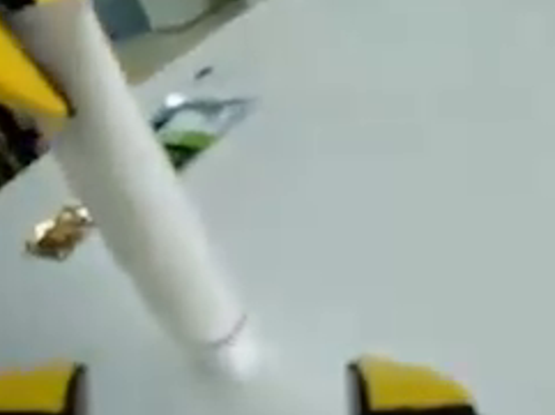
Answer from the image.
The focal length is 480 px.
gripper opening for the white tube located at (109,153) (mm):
36
